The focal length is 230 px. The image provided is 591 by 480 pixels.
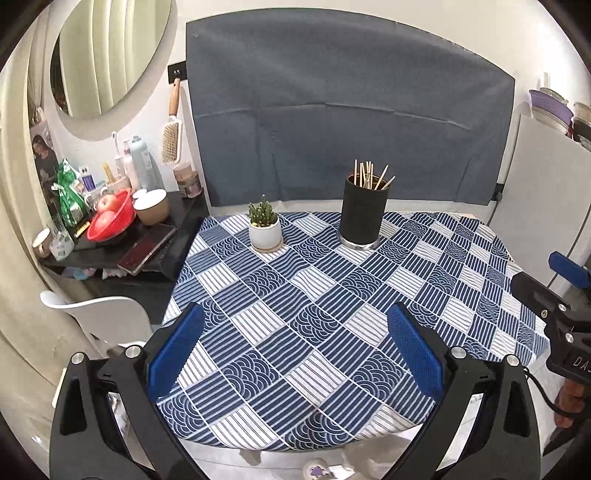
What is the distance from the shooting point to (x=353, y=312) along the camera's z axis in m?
0.409

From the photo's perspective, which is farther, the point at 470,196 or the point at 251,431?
the point at 470,196

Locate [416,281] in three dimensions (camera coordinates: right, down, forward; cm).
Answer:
(27.8, 9.1, 46.2)

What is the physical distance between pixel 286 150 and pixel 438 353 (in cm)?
64.0

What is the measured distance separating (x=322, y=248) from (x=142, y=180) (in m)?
0.596

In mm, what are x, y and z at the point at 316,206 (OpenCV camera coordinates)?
(72, -116, 744)

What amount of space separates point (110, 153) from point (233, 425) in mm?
817

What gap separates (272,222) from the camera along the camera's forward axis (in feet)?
1.717

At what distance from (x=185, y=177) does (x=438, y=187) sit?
861mm

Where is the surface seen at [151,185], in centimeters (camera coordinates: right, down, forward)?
(-46.4, -18.2, 61.8)

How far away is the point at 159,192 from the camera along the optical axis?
0.533 m

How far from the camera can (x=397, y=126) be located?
0.573 meters

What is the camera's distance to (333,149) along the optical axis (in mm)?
624

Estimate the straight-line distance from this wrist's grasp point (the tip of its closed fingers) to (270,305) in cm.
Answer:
31.1

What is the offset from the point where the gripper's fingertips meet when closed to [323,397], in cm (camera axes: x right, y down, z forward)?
(4.3, 20.1, 15.3)

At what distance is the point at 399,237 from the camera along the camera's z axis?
0.589 metres

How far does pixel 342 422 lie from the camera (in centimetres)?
24.8

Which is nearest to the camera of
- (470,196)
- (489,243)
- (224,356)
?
(224,356)

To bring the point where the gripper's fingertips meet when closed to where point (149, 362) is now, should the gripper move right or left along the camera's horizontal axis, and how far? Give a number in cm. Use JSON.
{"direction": "left", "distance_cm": 5.2}

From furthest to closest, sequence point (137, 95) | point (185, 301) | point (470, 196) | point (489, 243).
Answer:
point (470, 196) → point (489, 243) → point (137, 95) → point (185, 301)

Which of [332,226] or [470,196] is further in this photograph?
[470,196]

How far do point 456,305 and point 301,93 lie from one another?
2.127 ft

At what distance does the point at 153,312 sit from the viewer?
479 mm

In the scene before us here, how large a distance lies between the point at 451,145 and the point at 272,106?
60.4 cm

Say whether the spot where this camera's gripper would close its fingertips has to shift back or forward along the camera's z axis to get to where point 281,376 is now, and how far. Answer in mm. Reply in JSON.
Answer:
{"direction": "forward", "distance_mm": 182}

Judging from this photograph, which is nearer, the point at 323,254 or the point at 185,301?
the point at 185,301

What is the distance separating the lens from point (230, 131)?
577 millimetres
